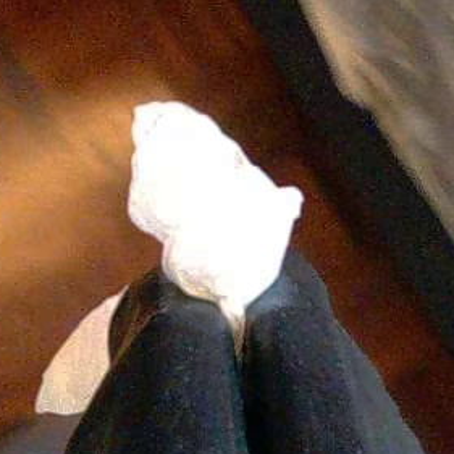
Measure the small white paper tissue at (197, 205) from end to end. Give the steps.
Physical span ≈ 2.5 cm
Opposite edges: (134, 154), (278, 271)
Span in pixels = √((278 - 134)² + (271 - 154)²) = 186 px
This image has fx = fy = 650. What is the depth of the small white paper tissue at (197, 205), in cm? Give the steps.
Depth = focal length · physical span / span in pixels = 650 · 2.5 / 186 = 8.7 cm
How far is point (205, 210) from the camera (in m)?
0.08
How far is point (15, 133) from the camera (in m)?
0.65
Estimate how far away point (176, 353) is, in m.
0.07
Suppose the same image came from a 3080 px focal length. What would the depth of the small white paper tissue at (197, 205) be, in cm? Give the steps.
Depth = focal length · physical span / span in pixels = 3080 · 2.5 / 186 = 41.4 cm
